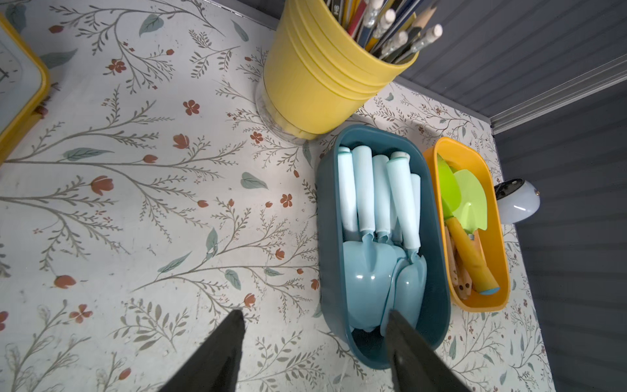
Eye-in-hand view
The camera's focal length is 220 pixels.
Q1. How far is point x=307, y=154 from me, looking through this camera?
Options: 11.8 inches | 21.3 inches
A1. 11.8 inches

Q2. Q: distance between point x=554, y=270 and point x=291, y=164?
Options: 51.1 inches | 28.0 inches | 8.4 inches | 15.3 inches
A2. 28.0 inches

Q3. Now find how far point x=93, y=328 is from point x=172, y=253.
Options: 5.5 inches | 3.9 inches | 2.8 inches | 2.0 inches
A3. 2.8 inches

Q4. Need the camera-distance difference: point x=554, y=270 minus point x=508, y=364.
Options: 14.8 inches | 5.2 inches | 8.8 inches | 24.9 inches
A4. 5.2 inches

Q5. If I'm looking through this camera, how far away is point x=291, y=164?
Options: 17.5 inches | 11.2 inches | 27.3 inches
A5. 11.2 inches

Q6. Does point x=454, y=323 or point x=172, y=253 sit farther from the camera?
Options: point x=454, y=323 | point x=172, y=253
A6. point x=454, y=323

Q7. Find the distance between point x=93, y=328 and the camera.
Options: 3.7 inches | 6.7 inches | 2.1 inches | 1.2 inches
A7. 6.7 inches

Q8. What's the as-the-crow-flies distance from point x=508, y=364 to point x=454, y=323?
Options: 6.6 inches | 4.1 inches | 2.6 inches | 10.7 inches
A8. 6.6 inches

